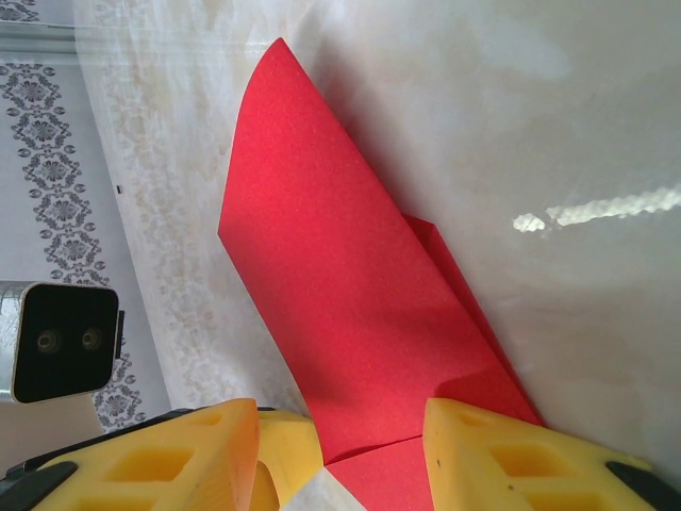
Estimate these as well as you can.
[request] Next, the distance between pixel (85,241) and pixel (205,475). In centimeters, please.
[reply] 64.1 centimeters.
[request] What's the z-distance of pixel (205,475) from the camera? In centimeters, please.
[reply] 6.2 centimeters.
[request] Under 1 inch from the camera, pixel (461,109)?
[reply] No.
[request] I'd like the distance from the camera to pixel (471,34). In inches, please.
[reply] 2.9 inches.
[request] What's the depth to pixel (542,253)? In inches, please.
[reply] 2.8 inches.
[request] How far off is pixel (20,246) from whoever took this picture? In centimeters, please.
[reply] 57.5 centimeters.
